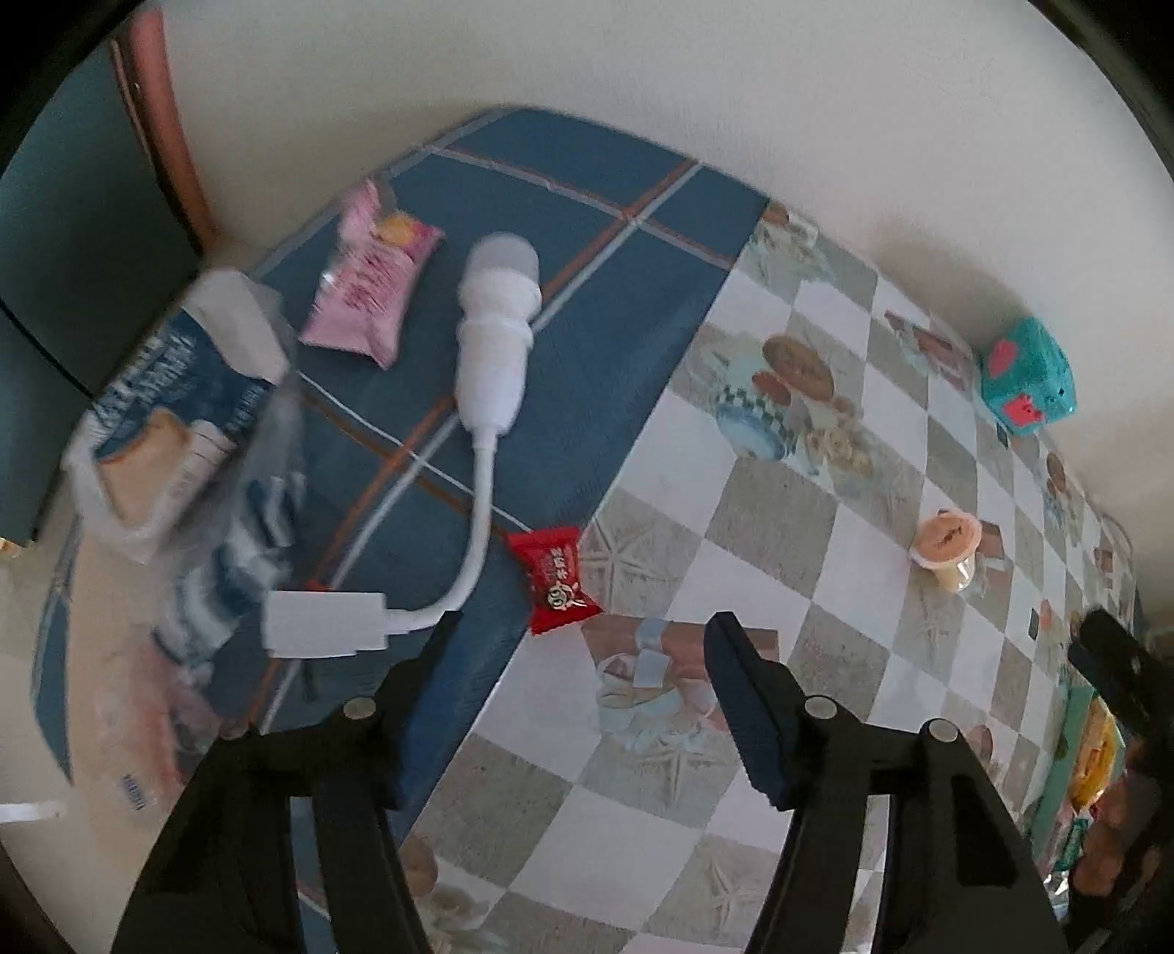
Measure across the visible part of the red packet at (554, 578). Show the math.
True size ≈ 3.9 cm
Endpoints: (540, 531), (567, 623)
Size in pixels = √((567 − 540)² + (623 − 531)²) = 96 px
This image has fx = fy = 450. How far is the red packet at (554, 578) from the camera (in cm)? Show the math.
Distance = focal length × true size / size in pixels = 450 × 3.9 / 96 = 18.3 cm
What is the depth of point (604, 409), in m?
0.216
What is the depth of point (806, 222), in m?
0.307
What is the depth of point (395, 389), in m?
0.203
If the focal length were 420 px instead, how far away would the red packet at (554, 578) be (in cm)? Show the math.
Distance = focal length × true size / size in pixels = 420 × 3.9 / 96 = 17.1 cm
